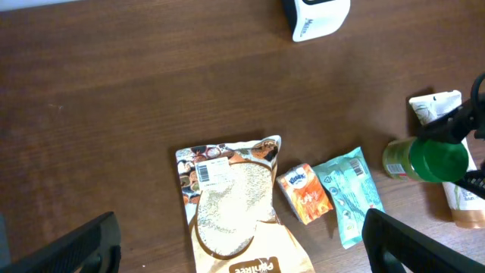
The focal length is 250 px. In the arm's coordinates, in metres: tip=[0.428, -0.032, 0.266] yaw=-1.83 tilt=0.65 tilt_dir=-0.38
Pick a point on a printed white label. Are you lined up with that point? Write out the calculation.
Printed white label: at (213, 170)
Spot straight below the gripper: (224, 195)
Error right in the image ≈ -0.018 m
Error up in the image ≈ 0.036 m
Image right, in the arm's axes = (cos(yaw), sin(yaw)) = (cos(-1.83), sin(-1.83)) = (-0.256, -0.967)
Image up, in the arm's axes = (-sin(yaw), cos(yaw)) = (0.967, -0.256)
Move = error right * image right + error up * image up = -0.018 * (-0.256, -0.967) + 0.036 * (0.967, -0.256) = (0.039, 0.008) m
New position = tip + move = (0.428, -0.032) + (0.039, 0.008) = (0.467, -0.024) m
Distance to move = sqrt(0.039^2 + 0.008^2) = 0.040 m
Lined up (within 0.02 m)? 0.040 >= 0.02, so no
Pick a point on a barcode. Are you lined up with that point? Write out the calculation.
Barcode: at (356, 165)
Spot straight below the gripper: (224, 195)
Error right in the image ≈ 0.191 m
Error up in the image ≈ 0.045 m
Image right, in the arm's axes = (cos(yaw), sin(yaw)) = (cos(-1.83), sin(-1.83)) = (-0.256, -0.967)
Image up, in the arm's axes = (-sin(yaw), cos(yaw)) = (0.967, -0.256)
Move = error right * image right + error up * image up = 0.191 * (-0.256, -0.967) + 0.045 * (0.967, -0.256) = (-0.005, -0.196) m
New position = tip + move = (0.428, -0.032) + (-0.005, -0.196) = (0.423, -0.228) m
Distance to move = sqrt((-0.005)^2 + (-0.196)^2) = 0.196 m
Lined up (within 0.02 m)? 0.196 >= 0.02, so no
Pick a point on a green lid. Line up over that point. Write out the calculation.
Green lid: at (438, 158)
Spot straight below the gripper: (224, 195)
Error right in the image ≈ 0.273 m
Error up in the image ≈ 0.051 m
Image right, in the arm's axes = (cos(yaw), sin(yaw)) = (cos(-1.83), sin(-1.83)) = (-0.256, -0.967)
Image up, in the arm's axes = (-sin(yaw), cos(yaw)) = (0.967, -0.256)
Move = error right * image right + error up * image up = 0.273 * (-0.256, -0.967) + 0.051 * (0.967, -0.256) = (-0.021, -0.277) m
New position = tip + move = (0.428, -0.032) + (-0.021, -0.277) = (0.407, -0.309) m
Distance to move = sqrt((-0.021)^2 + (-0.277)^2) = 0.278 m
Lined up already (within 0.02 m)? 0.278 >= 0.02, so no
